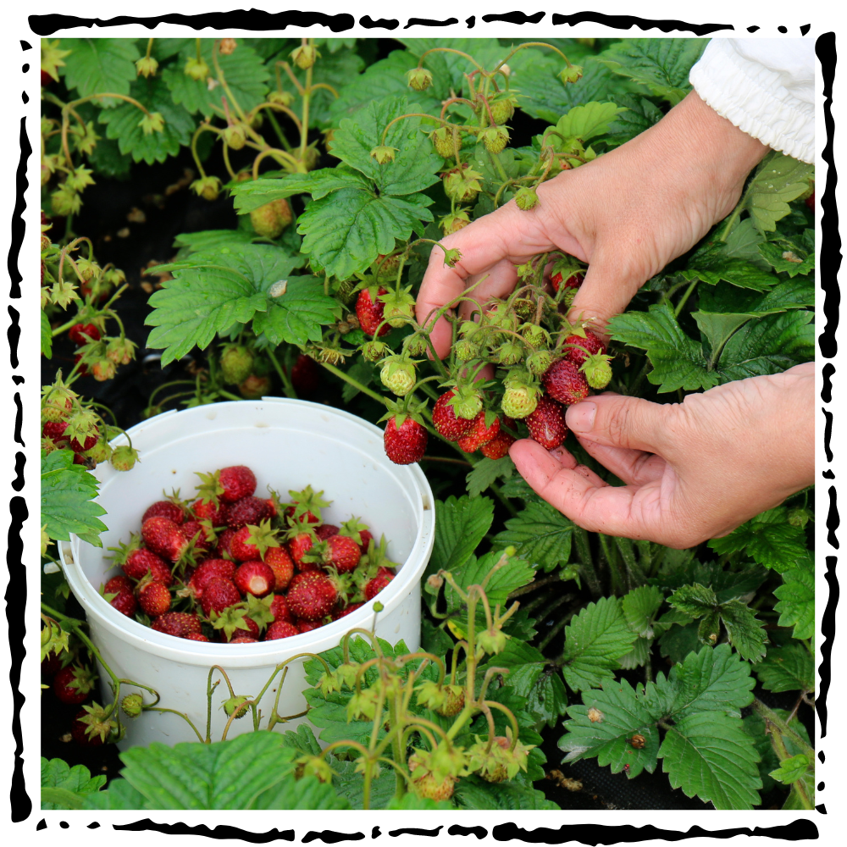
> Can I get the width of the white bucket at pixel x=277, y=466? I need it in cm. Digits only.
17.1
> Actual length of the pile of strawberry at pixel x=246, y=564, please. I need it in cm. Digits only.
13.1
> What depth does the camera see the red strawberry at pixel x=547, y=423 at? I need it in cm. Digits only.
51.5
